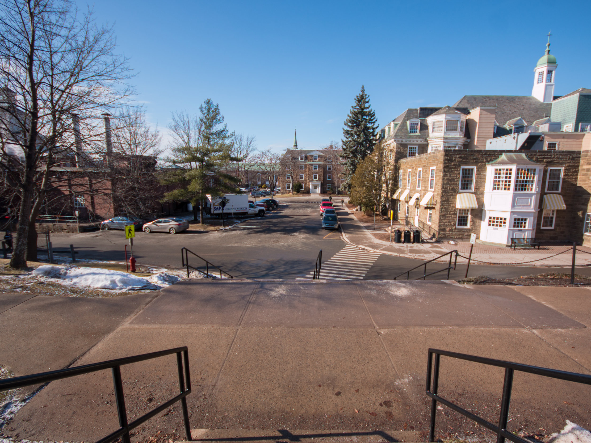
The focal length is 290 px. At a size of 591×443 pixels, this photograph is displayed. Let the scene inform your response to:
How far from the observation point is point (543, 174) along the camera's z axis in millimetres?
20827

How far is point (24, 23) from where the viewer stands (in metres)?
9.94

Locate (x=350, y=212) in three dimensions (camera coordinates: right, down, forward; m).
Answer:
(7.97, -1.30, 41.61)

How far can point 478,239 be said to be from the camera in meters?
21.9

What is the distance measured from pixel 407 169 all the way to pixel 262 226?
1638 centimetres

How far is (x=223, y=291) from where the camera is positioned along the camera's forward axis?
26.9 ft

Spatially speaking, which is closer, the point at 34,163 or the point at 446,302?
the point at 446,302

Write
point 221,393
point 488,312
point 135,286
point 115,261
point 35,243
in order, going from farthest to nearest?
point 115,261
point 35,243
point 135,286
point 488,312
point 221,393

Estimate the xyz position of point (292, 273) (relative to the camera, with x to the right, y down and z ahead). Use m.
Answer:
(-0.14, 2.72, 15.17)

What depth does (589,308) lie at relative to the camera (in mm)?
7128

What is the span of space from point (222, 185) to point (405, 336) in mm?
26969

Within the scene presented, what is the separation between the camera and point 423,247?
2064 cm

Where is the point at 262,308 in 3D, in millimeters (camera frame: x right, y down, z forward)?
(-785, 2116, 7124)

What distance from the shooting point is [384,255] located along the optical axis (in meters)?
19.1

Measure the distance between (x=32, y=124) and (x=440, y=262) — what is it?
65.7 feet

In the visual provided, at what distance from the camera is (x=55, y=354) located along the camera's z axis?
5.14 metres

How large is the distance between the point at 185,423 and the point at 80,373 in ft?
5.50

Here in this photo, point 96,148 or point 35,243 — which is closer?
point 96,148

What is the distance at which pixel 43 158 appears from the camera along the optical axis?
1211 cm

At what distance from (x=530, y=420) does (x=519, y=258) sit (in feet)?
58.8

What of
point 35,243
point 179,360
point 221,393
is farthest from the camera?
point 35,243

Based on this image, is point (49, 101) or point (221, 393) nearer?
point (221, 393)

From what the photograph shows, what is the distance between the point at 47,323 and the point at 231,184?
27351 millimetres
